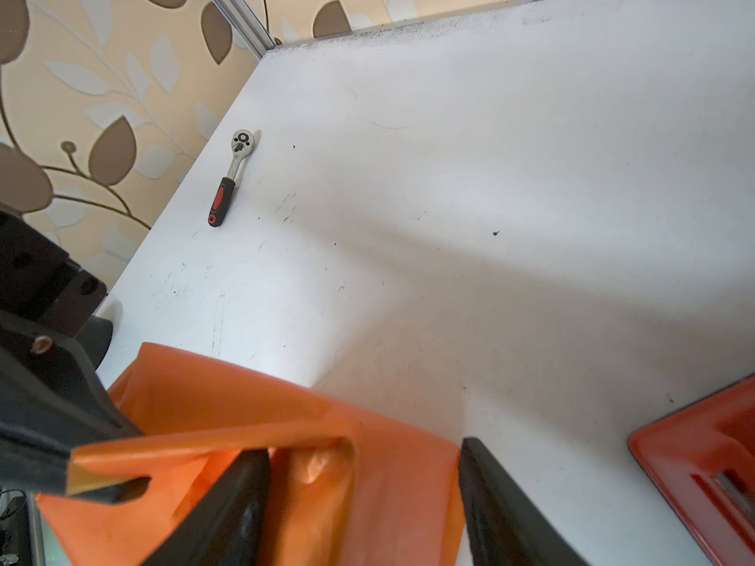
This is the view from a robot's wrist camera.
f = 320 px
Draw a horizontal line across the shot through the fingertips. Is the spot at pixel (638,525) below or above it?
In the shot, the spot at pixel (638,525) is below the fingertips.
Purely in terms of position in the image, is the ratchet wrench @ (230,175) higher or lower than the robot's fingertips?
The ratchet wrench @ (230,175) is higher in the image.
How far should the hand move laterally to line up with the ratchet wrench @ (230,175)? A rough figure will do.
Maybe 18 centimeters to the left.
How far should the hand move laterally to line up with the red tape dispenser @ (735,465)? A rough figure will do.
Maybe 11 centimeters to the right.
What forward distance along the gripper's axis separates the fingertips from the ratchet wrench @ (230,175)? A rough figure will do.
Approximately 40 centimeters.
